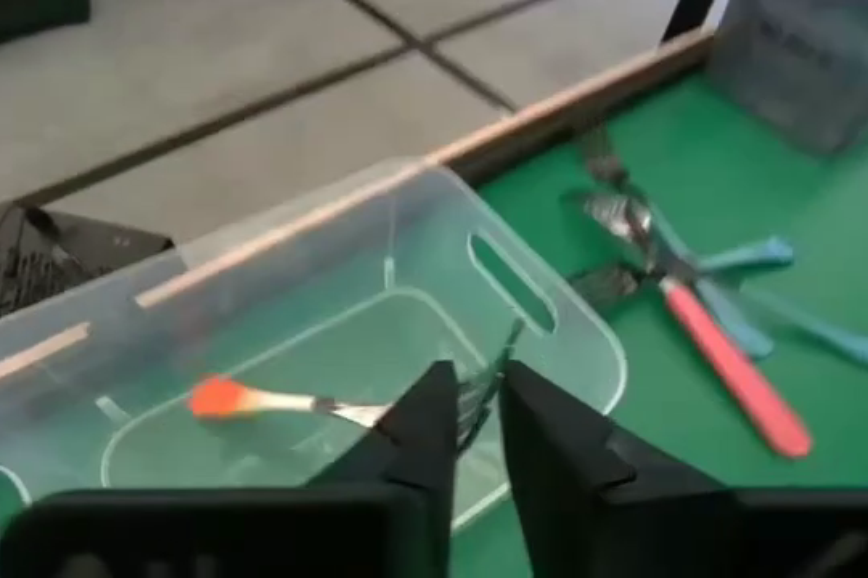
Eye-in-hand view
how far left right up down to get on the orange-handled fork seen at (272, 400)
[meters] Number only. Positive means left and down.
+0.08, +0.07
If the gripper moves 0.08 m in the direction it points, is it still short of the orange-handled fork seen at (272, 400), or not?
Yes
